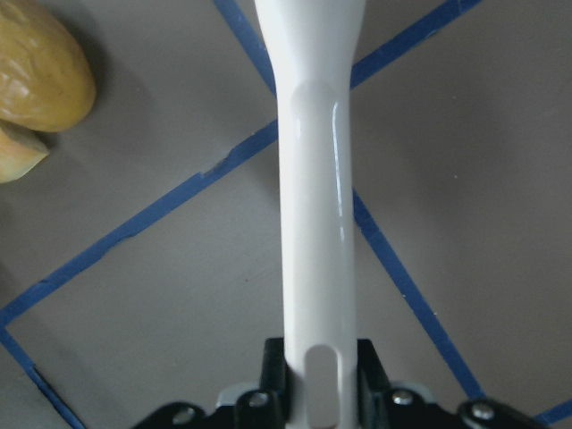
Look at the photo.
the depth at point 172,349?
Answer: approximately 10.4 inches
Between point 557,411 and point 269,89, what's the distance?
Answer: approximately 10.3 inches
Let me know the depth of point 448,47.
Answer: approximately 8.3 inches
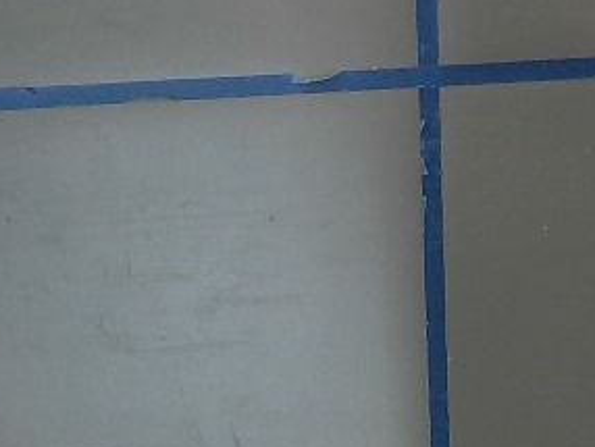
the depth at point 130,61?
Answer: approximately 18.0 inches
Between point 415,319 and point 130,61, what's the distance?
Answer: approximately 7.2 inches
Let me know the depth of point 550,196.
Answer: approximately 17.9 inches
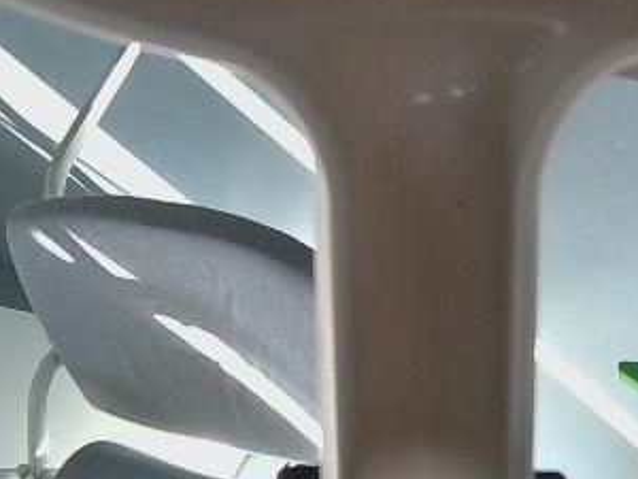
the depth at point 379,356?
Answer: approximately 5.5 inches
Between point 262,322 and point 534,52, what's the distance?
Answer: approximately 33.1 inches
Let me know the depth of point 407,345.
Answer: approximately 5.4 inches
